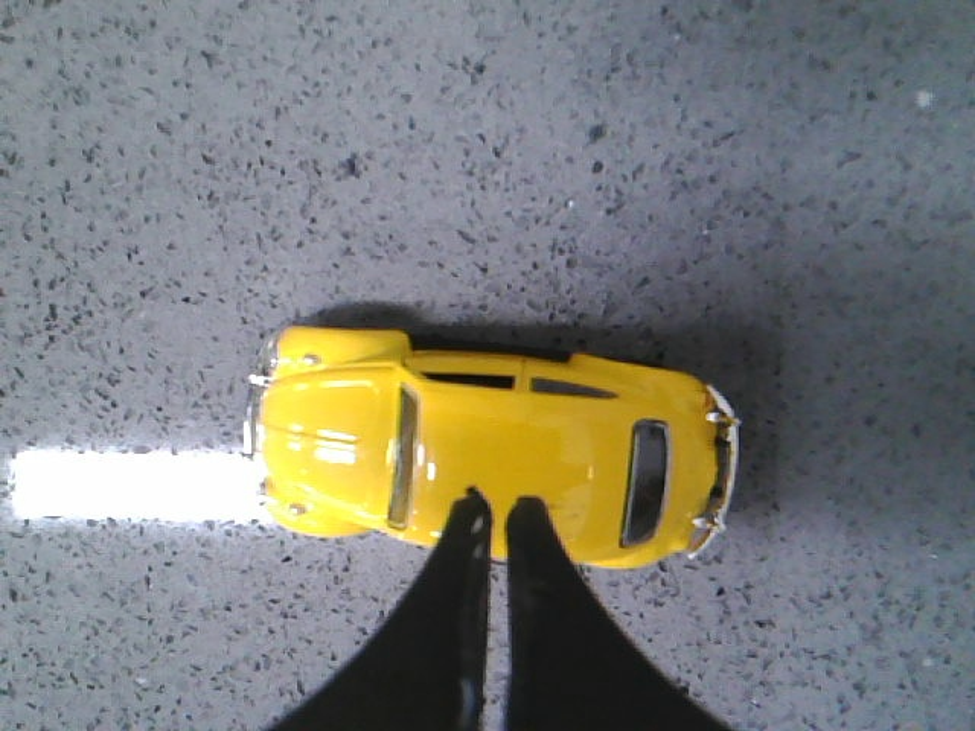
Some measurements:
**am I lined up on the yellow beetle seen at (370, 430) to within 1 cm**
Nope.

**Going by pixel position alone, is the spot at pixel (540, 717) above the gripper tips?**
Nope.

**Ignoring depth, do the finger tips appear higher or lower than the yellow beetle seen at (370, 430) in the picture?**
Lower.

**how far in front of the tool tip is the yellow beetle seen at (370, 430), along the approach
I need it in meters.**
0.044 m.

